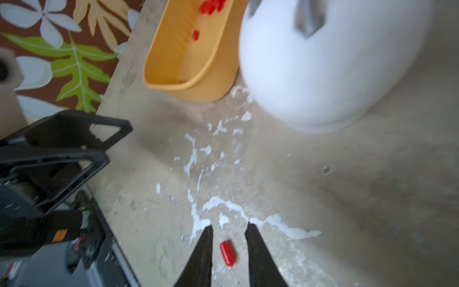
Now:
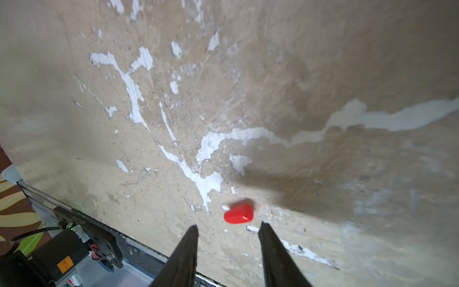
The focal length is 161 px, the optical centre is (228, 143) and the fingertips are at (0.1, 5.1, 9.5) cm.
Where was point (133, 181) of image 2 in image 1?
[157, 200]
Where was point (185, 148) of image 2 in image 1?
[200, 197]
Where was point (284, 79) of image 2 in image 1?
[255, 191]
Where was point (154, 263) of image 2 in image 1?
[118, 277]
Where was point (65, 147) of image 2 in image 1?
[132, 159]
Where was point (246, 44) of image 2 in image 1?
[248, 169]
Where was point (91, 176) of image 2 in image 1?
[132, 183]
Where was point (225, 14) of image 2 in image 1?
[245, 156]
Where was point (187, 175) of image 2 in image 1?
[192, 213]
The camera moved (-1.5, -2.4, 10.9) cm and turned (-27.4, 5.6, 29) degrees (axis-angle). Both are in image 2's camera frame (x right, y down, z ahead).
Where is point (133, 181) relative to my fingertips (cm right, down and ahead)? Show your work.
Same point in image 1: (157, 200)
Lens distortion: small, but non-square pixels can throw off triangulation
Depth by eye: about 17.9 cm
Right of the camera: about -10.5 cm
Down from the camera: about 4.0 cm
Offset = (right, down, depth) - fingertips = (-10.5, 4.0, 17.9) - (0.1, 5.1, 9.5) = (-10.6, -1.1, 8.4) cm
Is that point where the fingertips would close? no
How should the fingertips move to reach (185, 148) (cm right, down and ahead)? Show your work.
Same point in image 1: (200, 197)
Lens distortion: small, but non-square pixels can throw off triangulation
Depth by eye: about 12.7 cm
Right of the camera = (x - centre x) * depth / focal length = (185 - 228) * 12.7 / 161 = -3.4 cm
Down from the camera = (y - centre y) * depth / focal length = (148 - 143) * 12.7 / 161 = 0.4 cm
Offset = (right, down, depth) - fingertips = (-3.4, 0.4, 12.7) - (0.1, 5.1, 9.5) = (-3.5, -4.7, 3.2) cm
Is that point where the fingertips would close? no
